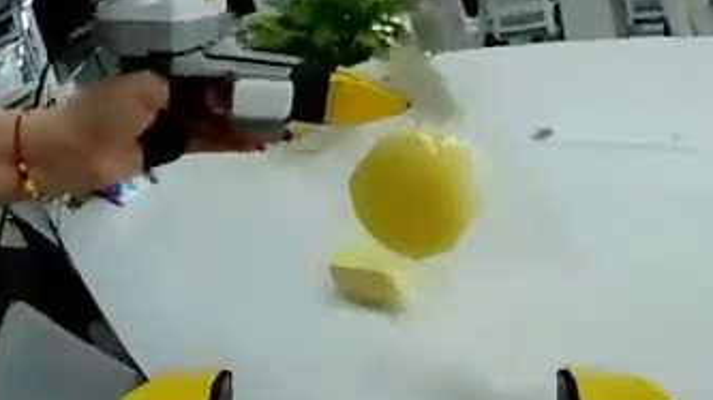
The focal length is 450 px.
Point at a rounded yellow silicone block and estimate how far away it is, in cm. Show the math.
Pixel: (412, 185)
Edge pixels: (413, 131), (413, 257)
Span in the image = 257 - 131 = 126 px
True span: about 7.7 cm
Depth = focal length * true span / span in the image = 450 * 7.7 / 126 = 27.5 cm
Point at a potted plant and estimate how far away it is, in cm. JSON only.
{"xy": [335, 24], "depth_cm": 86.4}
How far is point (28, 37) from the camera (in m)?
1.71
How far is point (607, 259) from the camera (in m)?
0.38
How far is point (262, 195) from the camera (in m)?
0.78
